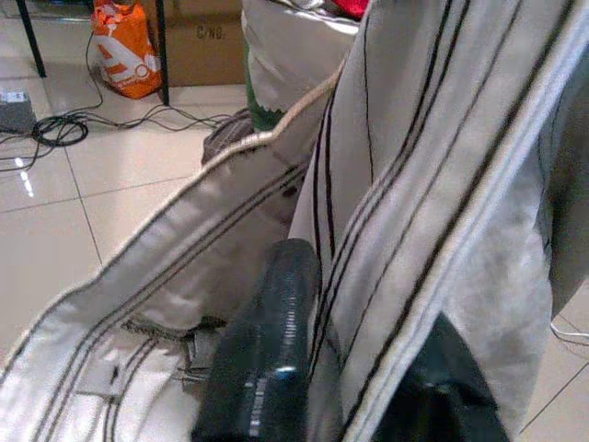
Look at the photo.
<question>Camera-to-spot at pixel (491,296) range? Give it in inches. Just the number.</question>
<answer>3.9</answer>
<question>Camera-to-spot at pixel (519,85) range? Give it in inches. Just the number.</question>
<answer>2.3</answer>
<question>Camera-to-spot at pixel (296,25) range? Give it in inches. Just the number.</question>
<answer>20.2</answer>
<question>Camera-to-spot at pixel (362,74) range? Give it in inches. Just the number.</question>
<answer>4.3</answer>
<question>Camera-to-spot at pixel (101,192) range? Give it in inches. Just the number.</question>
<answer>42.5</answer>
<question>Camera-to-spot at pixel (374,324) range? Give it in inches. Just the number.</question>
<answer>2.6</answer>
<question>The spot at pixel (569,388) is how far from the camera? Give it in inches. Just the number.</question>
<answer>38.6</answer>
